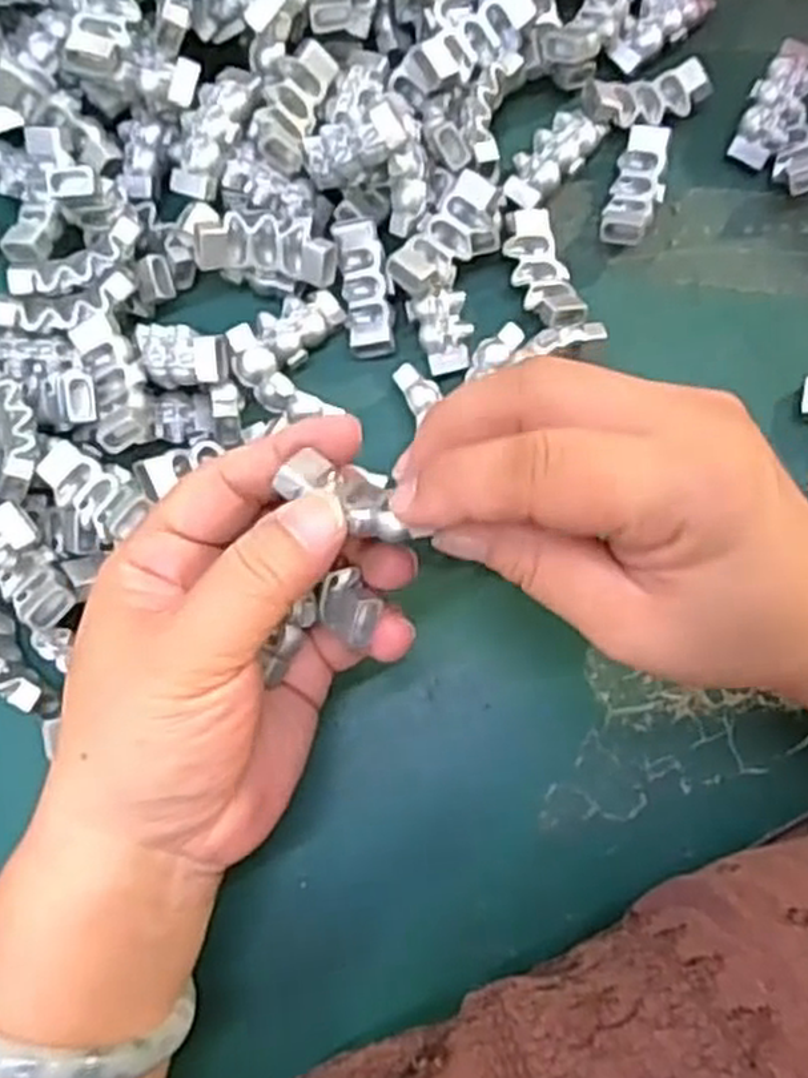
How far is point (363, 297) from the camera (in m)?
0.334
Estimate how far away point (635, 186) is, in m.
0.346
